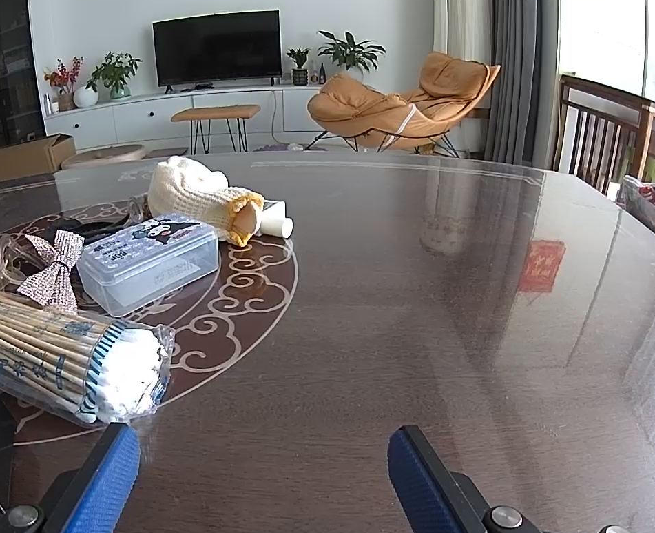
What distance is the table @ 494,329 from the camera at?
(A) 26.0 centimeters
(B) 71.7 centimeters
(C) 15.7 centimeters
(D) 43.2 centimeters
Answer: (A)
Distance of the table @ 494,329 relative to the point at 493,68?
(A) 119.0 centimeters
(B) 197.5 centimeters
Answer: (B)
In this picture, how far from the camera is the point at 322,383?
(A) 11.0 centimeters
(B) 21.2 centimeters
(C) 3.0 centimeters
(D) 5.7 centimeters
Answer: (B)
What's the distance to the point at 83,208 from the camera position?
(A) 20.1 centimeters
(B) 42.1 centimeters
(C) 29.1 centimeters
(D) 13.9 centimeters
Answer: (B)
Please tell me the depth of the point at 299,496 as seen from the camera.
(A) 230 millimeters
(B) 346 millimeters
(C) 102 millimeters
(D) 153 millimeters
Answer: (D)
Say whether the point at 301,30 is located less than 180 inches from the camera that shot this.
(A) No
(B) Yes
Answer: (B)
